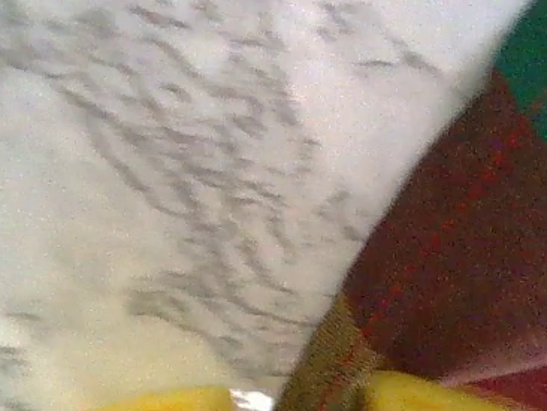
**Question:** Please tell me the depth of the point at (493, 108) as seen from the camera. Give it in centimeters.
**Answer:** Roughly 7.9 cm.

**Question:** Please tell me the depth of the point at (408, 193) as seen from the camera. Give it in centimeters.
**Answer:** Roughly 8.4 cm.

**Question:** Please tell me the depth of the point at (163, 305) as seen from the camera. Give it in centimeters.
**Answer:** Roughly 8.1 cm.

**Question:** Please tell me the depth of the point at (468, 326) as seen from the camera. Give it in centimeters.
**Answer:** Roughly 8.4 cm.

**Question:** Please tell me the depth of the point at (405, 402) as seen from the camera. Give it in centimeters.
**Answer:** Roughly 7.8 cm.

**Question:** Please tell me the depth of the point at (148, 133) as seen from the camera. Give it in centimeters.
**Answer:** Roughly 7.3 cm.

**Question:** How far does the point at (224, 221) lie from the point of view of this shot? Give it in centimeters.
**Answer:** Roughly 7.9 cm.

